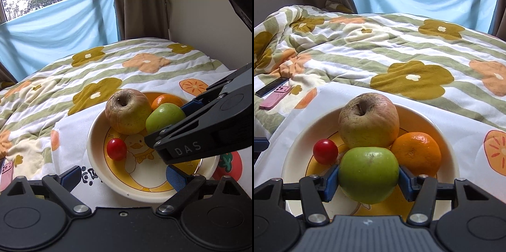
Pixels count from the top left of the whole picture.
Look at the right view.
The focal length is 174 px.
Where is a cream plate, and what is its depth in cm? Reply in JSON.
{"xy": [291, 161], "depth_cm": 19.3}
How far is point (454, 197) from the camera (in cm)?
7.9
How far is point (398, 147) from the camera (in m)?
0.176
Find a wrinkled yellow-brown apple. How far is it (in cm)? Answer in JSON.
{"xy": [368, 121], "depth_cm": 17.4}
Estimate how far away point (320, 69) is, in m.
0.694
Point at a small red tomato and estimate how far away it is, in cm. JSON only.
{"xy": [325, 152], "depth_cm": 19.7}
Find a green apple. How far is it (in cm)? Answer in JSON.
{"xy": [368, 175], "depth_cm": 11.8}
